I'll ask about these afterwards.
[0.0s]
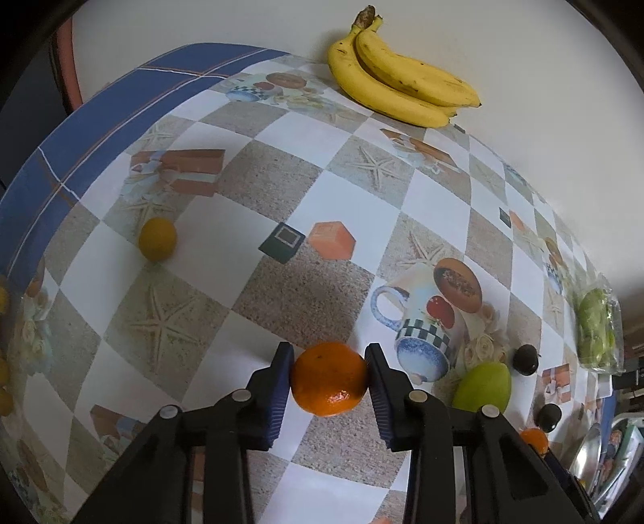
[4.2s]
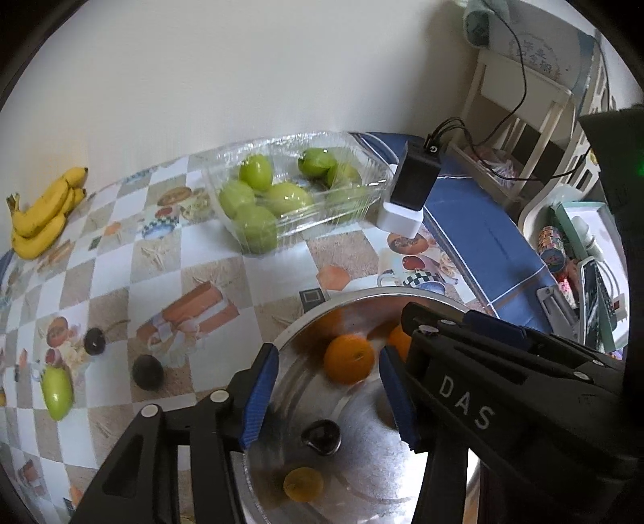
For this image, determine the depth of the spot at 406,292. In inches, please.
7.6
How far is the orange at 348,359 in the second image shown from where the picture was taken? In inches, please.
6.4
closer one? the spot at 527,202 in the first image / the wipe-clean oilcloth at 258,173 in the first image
wipe-clean oilcloth at 258,173 in the first image
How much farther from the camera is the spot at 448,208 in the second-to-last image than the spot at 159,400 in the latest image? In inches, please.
1.8
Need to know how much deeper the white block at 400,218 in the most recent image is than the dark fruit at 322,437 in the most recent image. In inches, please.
4.5
